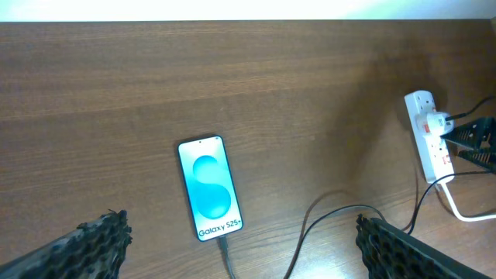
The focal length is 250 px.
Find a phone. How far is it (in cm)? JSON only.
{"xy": [215, 212], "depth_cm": 40.2}
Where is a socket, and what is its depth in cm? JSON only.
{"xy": [419, 100], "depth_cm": 55.7}
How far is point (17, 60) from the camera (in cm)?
36.5
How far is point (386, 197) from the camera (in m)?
0.517
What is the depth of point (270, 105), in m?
0.474
